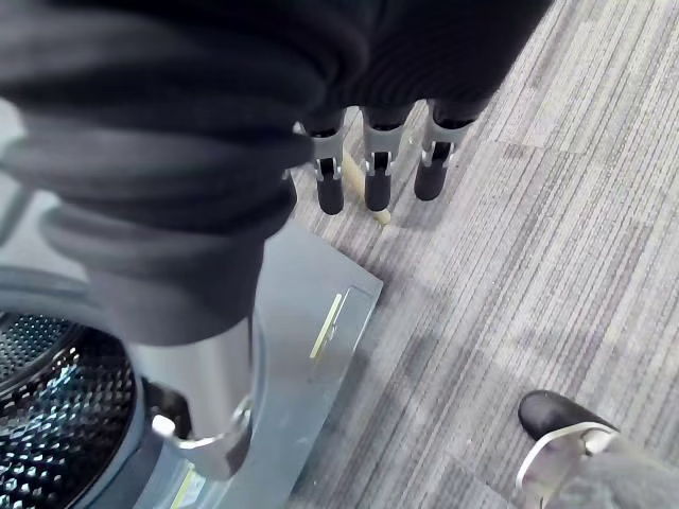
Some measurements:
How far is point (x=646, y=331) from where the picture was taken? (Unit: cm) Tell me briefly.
Depth: 42.9 cm.
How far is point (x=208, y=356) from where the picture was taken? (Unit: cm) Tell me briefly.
Depth: 6.9 cm.
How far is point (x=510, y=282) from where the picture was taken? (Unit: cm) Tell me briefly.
Depth: 51.2 cm.
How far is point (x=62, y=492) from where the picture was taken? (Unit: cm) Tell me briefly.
Depth: 39.1 cm.
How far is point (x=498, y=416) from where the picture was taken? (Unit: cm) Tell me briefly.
Depth: 47.4 cm.
